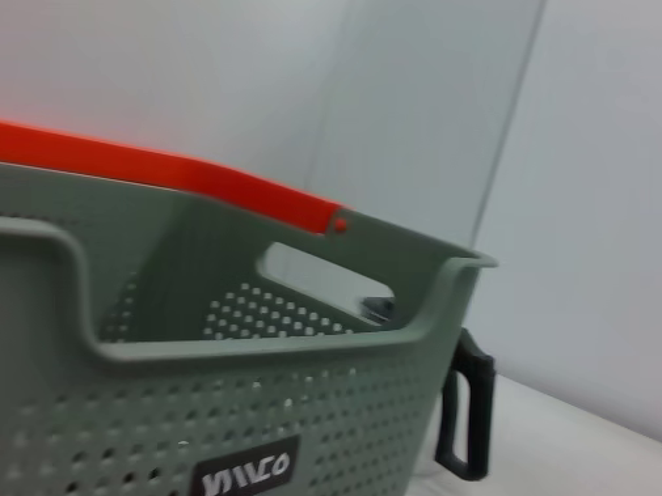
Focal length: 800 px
What's the z-distance of the bin at (x=211, y=368) from the camera?
A. 54.2 cm
B. 26.9 cm
C. 6.6 cm
D. 13.3 cm
-> B
What's the z-distance of the spot at (x=171, y=313) from the camera?
A. 30.6 cm
B. 55.5 cm
-> B
What's the z-distance of the spot at (x=43, y=148) from the camera?
A. 25.6 cm
B. 47.0 cm
-> B
What's the z-distance of the spot at (x=68, y=352) from the camera?
A. 22.5 cm
B. 6.7 cm
C. 3.6 cm
D. 12.2 cm
-> A
What's the z-distance of the spot at (x=455, y=364) from the camera?
A. 57.9 cm
B. 81.5 cm
C. 114.7 cm
-> A
